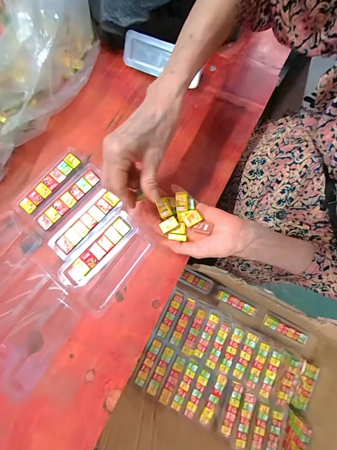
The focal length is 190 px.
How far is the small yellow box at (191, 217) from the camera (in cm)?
26.5
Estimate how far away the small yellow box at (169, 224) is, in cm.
26.7
